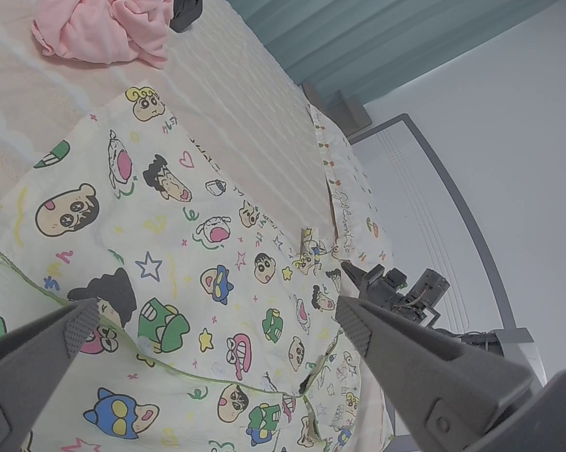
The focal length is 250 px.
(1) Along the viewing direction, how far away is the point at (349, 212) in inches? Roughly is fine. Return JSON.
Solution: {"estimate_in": 30}
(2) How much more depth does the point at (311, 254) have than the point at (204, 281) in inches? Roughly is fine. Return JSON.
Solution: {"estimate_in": 10}
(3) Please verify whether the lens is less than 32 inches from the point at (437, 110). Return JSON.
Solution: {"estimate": false}
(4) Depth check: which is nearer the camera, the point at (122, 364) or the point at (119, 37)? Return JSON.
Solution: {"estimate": "point at (122, 364)"}
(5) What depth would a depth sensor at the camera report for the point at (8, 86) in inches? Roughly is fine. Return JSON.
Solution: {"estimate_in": 4}
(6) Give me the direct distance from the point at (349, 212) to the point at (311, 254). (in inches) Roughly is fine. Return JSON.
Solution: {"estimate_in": 13}
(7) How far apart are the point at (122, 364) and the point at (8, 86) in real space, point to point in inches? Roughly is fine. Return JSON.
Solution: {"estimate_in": 9}
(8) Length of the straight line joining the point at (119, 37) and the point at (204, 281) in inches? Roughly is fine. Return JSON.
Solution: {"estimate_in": 11}
